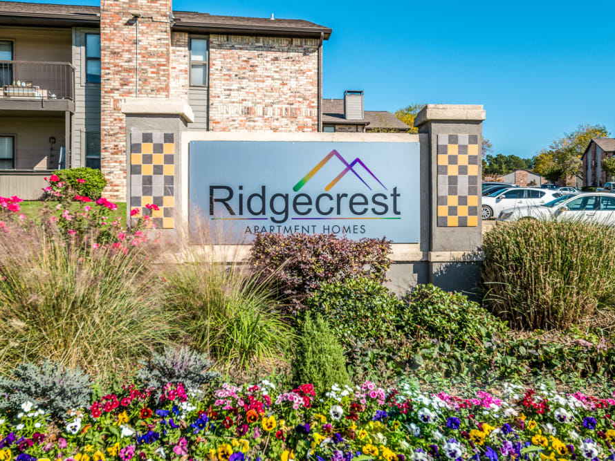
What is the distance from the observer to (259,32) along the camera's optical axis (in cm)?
1693

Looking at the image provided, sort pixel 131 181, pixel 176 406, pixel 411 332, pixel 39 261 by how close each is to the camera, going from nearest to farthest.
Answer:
pixel 176 406, pixel 39 261, pixel 411 332, pixel 131 181

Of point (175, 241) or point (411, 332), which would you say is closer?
point (411, 332)

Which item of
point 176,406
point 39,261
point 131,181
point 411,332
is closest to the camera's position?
point 176,406

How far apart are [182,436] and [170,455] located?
0.60ft

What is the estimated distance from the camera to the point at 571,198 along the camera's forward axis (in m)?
14.0

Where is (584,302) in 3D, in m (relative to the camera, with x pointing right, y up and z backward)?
(2.97, -0.77, -4.87)

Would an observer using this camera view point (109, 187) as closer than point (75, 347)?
No

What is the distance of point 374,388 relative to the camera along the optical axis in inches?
128

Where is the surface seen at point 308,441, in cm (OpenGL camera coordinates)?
(1, -127, -276)

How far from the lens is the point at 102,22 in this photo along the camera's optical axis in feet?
51.6

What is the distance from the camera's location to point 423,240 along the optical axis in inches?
254

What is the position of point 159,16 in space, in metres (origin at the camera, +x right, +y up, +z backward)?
(-5.15, 7.47, -15.95)

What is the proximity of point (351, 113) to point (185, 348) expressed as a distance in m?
29.0

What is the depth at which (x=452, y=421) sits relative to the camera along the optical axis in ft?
9.10

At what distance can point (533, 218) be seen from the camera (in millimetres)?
5749

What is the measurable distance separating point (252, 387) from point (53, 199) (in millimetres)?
4652

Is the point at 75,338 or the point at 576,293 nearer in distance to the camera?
the point at 75,338

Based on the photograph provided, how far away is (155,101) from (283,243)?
107 inches

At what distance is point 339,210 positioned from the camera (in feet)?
21.1

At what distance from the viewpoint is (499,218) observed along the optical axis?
14.1 meters

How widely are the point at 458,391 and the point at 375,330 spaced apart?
2.91ft

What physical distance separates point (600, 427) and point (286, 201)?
4436 millimetres
